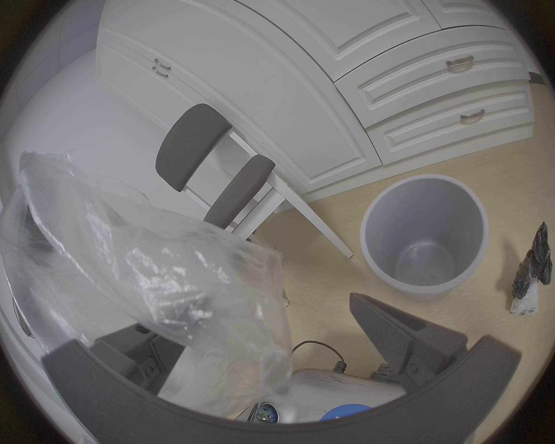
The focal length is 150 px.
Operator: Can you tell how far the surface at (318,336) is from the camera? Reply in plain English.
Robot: 41.8 cm from the camera.
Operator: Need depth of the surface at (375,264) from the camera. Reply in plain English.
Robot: About 22.1 cm.
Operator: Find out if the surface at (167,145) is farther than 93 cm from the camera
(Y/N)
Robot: N
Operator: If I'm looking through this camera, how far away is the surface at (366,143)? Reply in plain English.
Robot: The camera is 46.7 cm from the surface at (366,143).
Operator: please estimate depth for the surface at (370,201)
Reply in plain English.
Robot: The surface at (370,201) sits about 57.0 cm away.
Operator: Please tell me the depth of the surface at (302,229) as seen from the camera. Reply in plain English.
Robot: It's 81.5 cm away.
